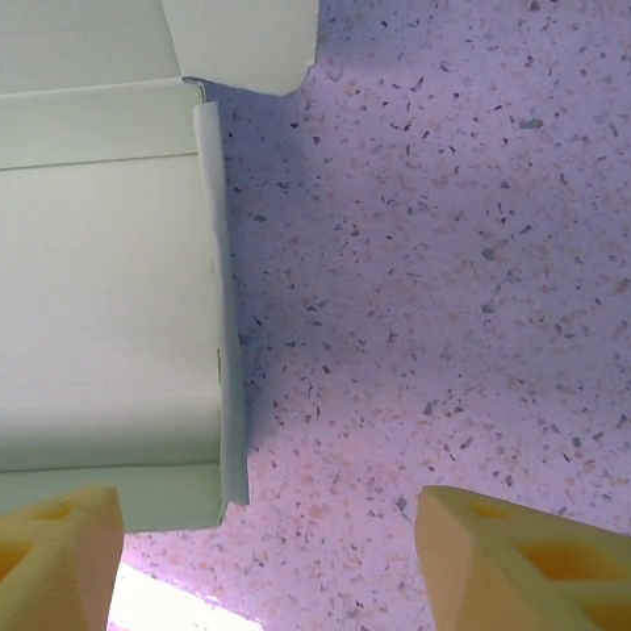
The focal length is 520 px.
How far from the camera would you say the paper box located at (38, 341) is? 16.7 cm, roughly.
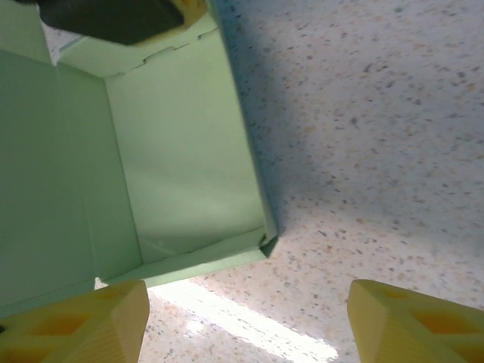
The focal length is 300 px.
How far from the camera would you say the box located at (130, 181) is? 21.9 cm, roughly.
